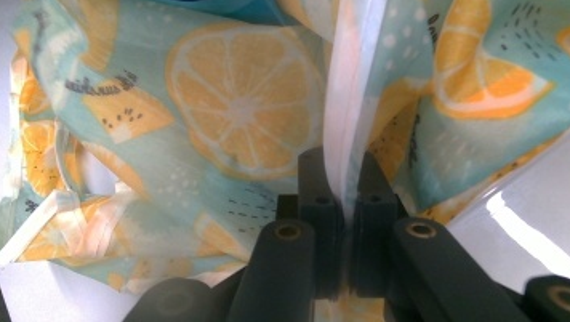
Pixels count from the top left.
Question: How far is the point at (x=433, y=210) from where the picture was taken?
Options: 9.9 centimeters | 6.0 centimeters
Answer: 9.9 centimeters

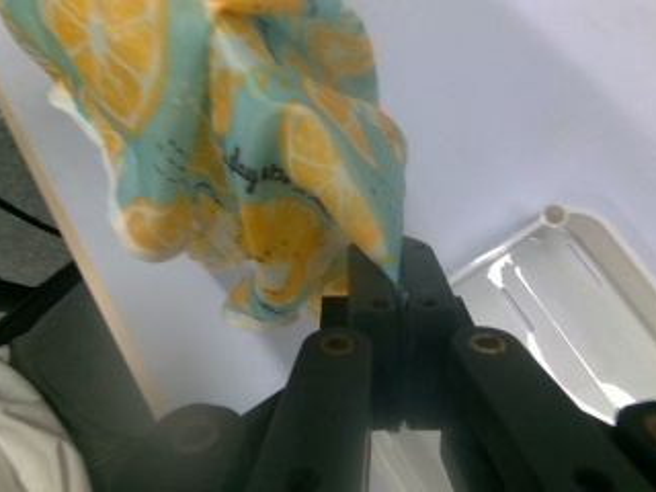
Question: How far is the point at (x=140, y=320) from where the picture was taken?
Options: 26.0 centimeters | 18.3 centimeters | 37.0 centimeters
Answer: 37.0 centimeters

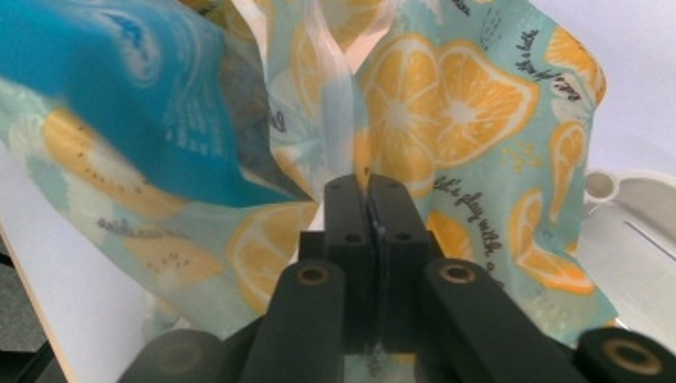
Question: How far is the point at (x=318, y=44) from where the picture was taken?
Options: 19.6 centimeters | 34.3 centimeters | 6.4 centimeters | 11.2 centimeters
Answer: 11.2 centimeters

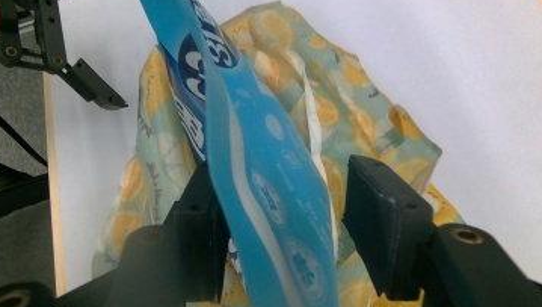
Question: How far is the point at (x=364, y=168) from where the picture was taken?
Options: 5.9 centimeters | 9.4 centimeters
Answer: 9.4 centimeters

